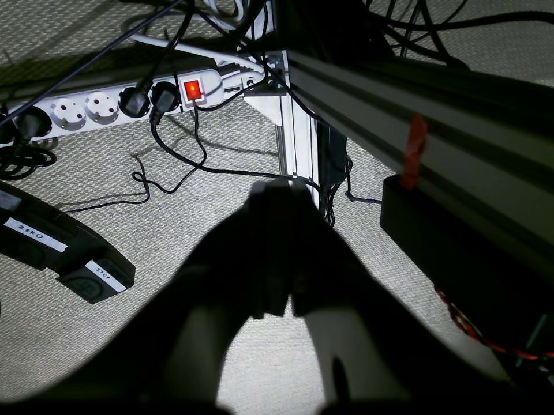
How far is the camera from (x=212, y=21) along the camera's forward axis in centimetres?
46.2

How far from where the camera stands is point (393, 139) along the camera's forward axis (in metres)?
0.247

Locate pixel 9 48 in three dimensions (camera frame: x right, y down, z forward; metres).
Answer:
(-0.403, -0.240, 0.465)

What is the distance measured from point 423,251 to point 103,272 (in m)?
0.661

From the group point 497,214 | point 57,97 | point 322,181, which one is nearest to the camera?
point 497,214

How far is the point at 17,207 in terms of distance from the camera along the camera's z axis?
0.534 m

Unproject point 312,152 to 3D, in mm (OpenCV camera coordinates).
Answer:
(66, -103, 588)

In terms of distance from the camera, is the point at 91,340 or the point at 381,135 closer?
the point at 381,135

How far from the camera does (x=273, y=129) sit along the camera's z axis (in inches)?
24.99

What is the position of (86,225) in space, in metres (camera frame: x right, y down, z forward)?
(-0.392, 0.036, 0.642)

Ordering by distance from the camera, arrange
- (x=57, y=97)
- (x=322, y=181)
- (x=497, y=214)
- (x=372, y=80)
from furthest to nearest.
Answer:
(x=322, y=181), (x=57, y=97), (x=372, y=80), (x=497, y=214)

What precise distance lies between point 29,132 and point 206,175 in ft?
0.974

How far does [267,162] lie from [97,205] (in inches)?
14.03

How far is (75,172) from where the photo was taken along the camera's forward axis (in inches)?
23.02

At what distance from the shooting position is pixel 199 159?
2.082 feet

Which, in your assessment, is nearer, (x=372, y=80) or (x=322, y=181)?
(x=372, y=80)

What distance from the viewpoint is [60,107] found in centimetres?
43.2

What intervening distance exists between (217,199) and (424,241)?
53.2 centimetres

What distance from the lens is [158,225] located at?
2.246 feet

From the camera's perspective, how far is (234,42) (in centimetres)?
45.6

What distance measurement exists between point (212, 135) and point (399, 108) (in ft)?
1.462

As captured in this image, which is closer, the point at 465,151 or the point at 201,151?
the point at 465,151
